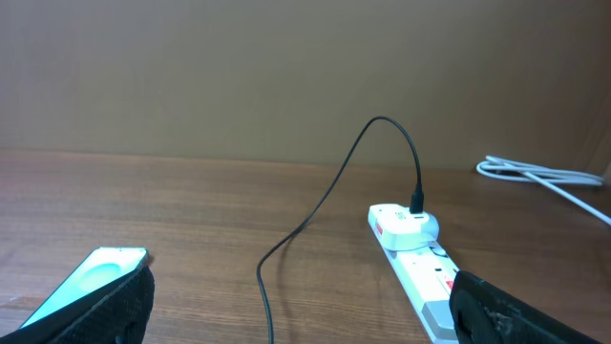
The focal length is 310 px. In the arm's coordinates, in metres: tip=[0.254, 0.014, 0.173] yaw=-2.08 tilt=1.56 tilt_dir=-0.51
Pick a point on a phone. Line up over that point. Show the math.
Phone: at (111, 262)
Where the gripper would land: below the picture
Offset right in the picture ~ -0.217 m
Offset up in the picture ~ 0.202 m
Picture right, in the arm's axes = (cos(yaw), sin(yaw)) = (cos(-2.08), sin(-2.08)) = (-0.487, -0.873)
Picture up, in the arm's axes = (-sin(yaw), cos(yaw)) = (0.873, -0.487)
Move = offset right * picture right + offset up * picture up = -0.217 * (-0.487, -0.873) + 0.202 * (0.873, -0.487) = (0.282, 0.091) m
Goal = tip + move = (0.254, 0.014) + (0.282, 0.091) = (0.536, 0.105) m
Length of the move = sqrt(0.282**2 + 0.091**2) = 0.296 m
Lined up already (within 0.02 m)? 0.296 >= 0.02, so no
